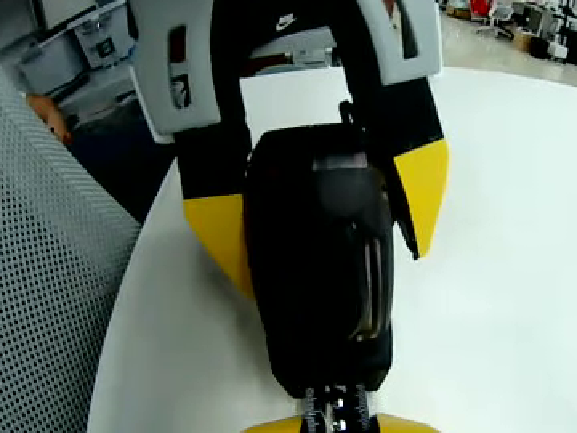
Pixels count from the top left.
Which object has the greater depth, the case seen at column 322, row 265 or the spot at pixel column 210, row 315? the spot at pixel column 210, row 315
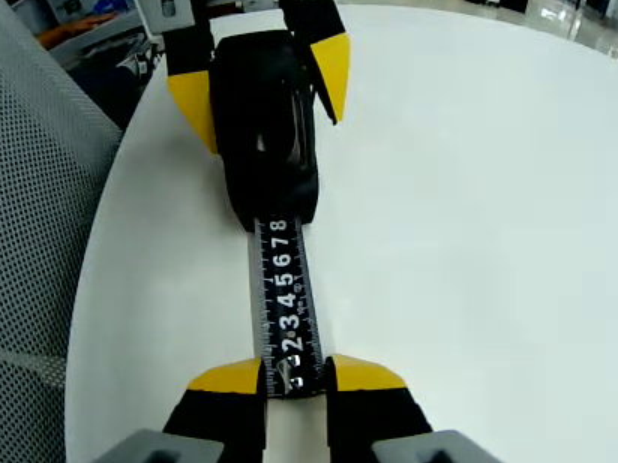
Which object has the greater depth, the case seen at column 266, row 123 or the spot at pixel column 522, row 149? the spot at pixel column 522, row 149
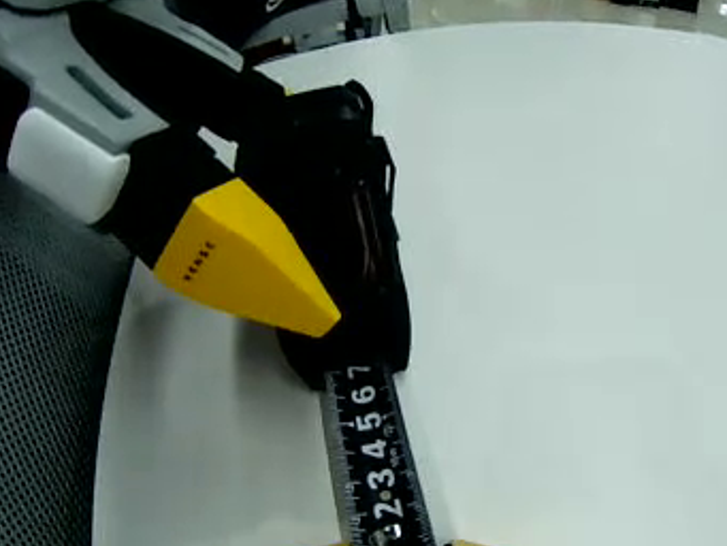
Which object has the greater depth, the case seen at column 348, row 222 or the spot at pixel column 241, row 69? the spot at pixel column 241, row 69
